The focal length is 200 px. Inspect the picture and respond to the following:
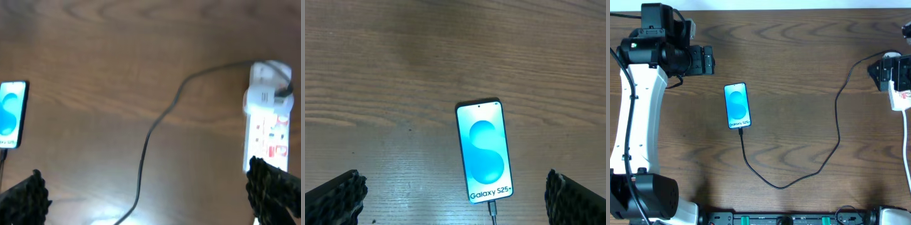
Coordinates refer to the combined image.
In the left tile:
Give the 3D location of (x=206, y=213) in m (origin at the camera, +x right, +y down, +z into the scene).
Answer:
(0.100, 0.182, 0.369)

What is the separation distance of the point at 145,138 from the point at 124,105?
8.5cm

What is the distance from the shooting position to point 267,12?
0.43 meters

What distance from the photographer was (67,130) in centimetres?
43.4

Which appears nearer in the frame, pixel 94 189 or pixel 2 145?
pixel 94 189

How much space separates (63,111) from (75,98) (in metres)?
0.04

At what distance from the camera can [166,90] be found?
1.392 ft

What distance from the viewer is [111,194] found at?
1.300ft

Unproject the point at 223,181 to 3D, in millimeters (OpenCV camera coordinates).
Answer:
(131, 126, 376)

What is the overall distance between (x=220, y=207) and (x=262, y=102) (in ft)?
0.65

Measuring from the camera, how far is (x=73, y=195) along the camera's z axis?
405 millimetres

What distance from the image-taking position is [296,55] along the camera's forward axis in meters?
0.41

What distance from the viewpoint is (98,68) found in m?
0.45

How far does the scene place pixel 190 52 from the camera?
17.07 inches

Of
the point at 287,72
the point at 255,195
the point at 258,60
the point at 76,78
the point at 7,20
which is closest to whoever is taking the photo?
the point at 255,195

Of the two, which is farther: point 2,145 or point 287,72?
point 2,145

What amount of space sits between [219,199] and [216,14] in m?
0.38
